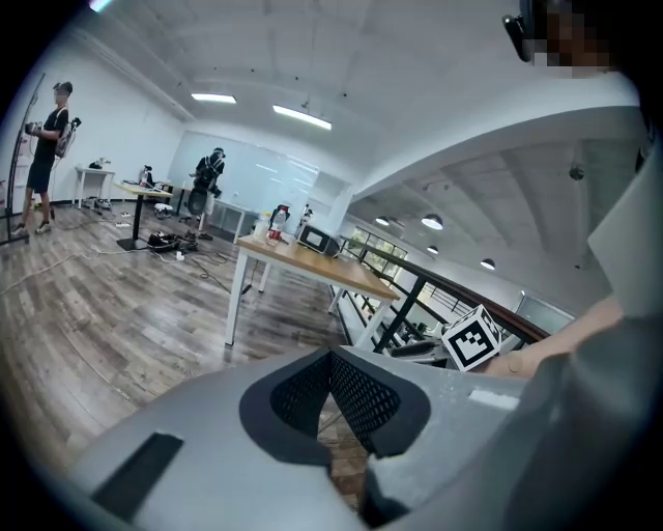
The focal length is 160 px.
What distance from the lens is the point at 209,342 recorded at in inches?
34.23

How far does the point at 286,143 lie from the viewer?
11.262 ft

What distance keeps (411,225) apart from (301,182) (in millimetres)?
5547

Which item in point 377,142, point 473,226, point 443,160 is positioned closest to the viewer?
point 443,160

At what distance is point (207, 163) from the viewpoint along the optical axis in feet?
6.297

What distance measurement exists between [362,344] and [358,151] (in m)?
4.548

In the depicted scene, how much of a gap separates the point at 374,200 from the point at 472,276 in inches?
216.85

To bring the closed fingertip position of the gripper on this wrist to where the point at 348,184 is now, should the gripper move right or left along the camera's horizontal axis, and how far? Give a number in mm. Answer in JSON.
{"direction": "right", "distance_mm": 470}

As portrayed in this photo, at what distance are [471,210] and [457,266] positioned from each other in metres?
3.374

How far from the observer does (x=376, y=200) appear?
22.054 feet

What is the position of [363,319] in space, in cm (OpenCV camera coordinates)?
(35.8, 59.7, 170.1)

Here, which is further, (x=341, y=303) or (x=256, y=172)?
(x=256, y=172)

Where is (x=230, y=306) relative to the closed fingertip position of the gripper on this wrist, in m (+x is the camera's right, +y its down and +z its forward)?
(-0.632, 0.189, 0.745)

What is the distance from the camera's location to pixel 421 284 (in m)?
1.114

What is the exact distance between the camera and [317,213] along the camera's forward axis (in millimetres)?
5547

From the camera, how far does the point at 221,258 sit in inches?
84.48

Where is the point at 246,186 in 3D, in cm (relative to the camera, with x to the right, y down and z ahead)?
(-225.0, -214.4, 355.2)

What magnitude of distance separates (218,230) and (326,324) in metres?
3.715

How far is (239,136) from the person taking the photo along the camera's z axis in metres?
3.163

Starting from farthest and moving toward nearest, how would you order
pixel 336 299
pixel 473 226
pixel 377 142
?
pixel 473 226
pixel 377 142
pixel 336 299

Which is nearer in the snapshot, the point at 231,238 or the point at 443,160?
the point at 443,160

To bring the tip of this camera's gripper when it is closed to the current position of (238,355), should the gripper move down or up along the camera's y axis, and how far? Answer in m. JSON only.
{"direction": "down", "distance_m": 0.556}

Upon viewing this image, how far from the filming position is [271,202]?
378.6cm

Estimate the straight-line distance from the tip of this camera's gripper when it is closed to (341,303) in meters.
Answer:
2.221

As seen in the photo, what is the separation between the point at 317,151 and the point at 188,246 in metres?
3.729

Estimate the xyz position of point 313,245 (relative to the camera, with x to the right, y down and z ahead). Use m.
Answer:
(-0.150, -0.183, 1.281)

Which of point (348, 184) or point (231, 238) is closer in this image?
point (231, 238)
